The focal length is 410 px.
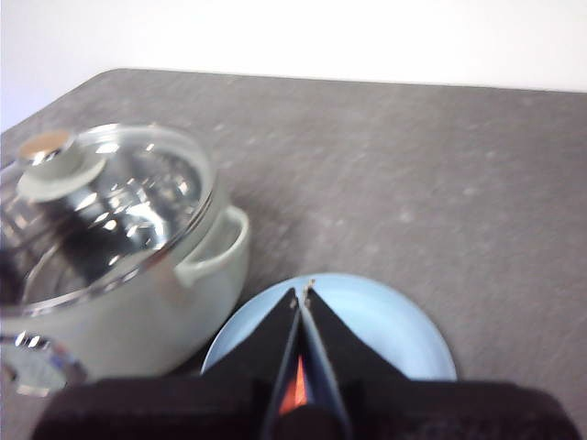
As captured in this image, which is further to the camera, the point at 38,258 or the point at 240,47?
the point at 240,47

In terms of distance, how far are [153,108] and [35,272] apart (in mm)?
461

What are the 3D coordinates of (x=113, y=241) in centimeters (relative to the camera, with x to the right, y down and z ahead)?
(-20.6, 2.5, 45.6)

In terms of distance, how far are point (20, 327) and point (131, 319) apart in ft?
0.220

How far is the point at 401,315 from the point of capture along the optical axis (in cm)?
36.8

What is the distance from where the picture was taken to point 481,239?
437 millimetres

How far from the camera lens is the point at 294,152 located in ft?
1.994

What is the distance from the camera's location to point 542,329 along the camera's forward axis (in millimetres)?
355

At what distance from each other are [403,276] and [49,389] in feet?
1.039

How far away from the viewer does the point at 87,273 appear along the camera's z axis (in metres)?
0.439

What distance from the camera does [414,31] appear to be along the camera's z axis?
0.662 m

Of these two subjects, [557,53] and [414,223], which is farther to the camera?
[557,53]

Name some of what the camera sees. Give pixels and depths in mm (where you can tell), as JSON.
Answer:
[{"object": "pumpkin", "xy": [293, 396]}, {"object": "plate", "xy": [403, 335], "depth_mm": 362}]

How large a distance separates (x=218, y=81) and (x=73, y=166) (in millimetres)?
564

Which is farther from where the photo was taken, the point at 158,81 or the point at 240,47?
the point at 158,81

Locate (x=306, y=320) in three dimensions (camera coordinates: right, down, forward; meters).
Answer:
(0.002, 0.026, 0.107)

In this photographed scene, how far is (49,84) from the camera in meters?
1.093

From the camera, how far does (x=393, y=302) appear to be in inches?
14.72
